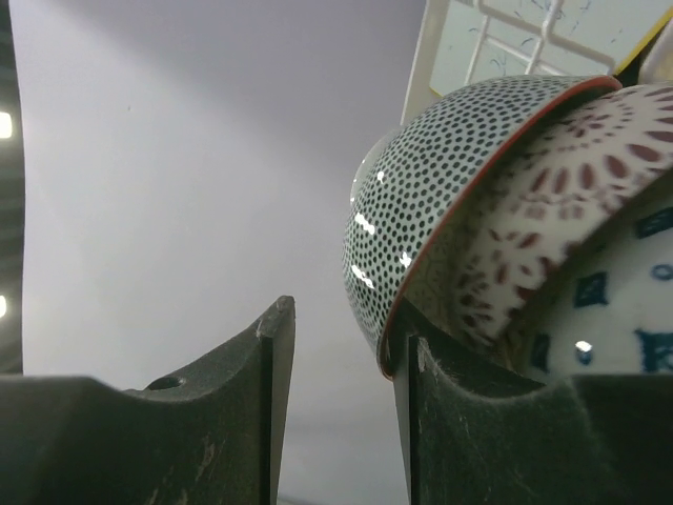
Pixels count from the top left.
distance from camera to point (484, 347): 108 millimetres
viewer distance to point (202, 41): 664 millimetres
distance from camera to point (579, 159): 96 millimetres
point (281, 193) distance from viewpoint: 714 millimetres
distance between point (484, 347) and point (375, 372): 696 millimetres
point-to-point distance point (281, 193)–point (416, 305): 614 millimetres
